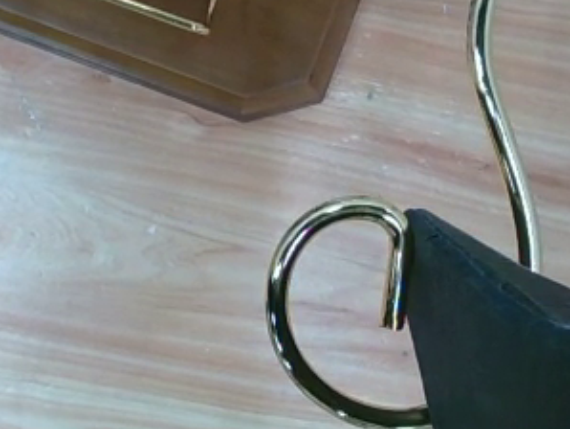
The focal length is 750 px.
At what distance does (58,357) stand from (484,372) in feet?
1.05

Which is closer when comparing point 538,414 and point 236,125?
point 538,414

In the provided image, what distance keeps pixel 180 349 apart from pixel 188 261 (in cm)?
4.6

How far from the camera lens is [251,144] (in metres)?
0.39

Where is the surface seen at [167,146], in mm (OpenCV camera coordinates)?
(-62, -36, 389)

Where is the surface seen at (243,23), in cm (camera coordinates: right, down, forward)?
(-2.2, -10.0, 38.4)

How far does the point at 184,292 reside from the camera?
39.4 cm

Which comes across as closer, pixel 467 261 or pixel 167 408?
pixel 467 261

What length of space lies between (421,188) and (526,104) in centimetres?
7.1

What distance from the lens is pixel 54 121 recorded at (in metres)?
0.38

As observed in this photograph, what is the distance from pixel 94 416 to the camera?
0.40 m

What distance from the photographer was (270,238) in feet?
1.30

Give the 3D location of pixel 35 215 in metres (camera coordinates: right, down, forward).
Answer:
(-0.132, 0.001, 0.386)

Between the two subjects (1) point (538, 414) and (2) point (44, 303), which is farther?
(2) point (44, 303)

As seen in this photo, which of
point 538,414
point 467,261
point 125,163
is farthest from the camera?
point 125,163

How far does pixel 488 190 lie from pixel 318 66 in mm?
110

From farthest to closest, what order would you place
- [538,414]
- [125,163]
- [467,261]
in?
1. [125,163]
2. [467,261]
3. [538,414]

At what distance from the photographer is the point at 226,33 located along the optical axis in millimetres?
383

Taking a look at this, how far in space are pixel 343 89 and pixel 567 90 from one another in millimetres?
118

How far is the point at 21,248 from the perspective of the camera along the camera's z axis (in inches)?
15.21

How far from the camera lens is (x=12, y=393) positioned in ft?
1.28

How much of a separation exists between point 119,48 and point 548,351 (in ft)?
1.07

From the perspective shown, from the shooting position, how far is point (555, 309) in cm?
9.9
